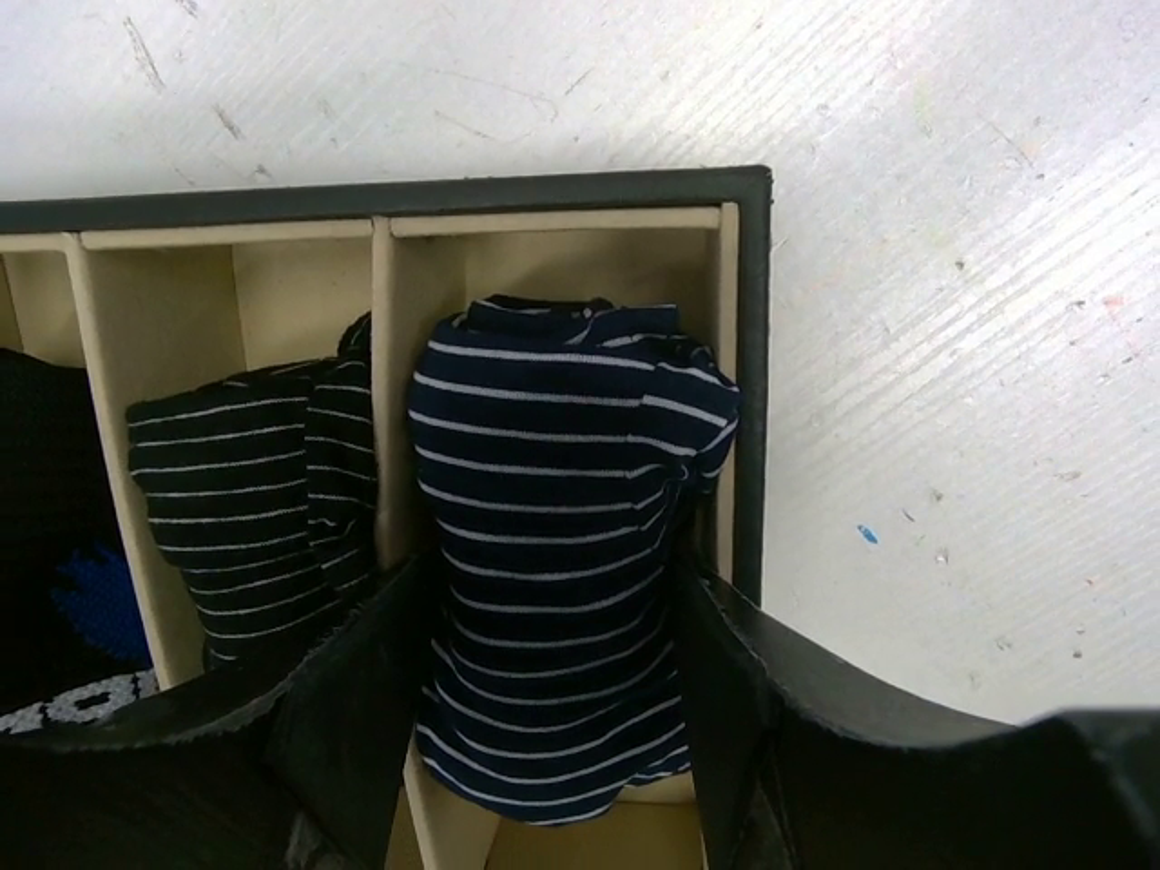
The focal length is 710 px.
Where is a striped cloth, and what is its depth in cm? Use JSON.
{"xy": [570, 425], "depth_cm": 11.8}
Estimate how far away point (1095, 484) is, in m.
0.167
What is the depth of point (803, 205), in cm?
15.4
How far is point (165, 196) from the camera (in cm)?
12.1
